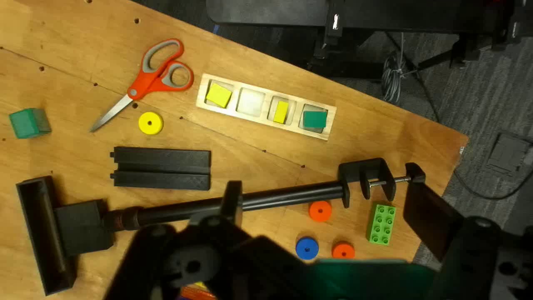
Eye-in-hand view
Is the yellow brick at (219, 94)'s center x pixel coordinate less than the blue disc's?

yes

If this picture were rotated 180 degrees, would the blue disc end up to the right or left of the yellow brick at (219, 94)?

left

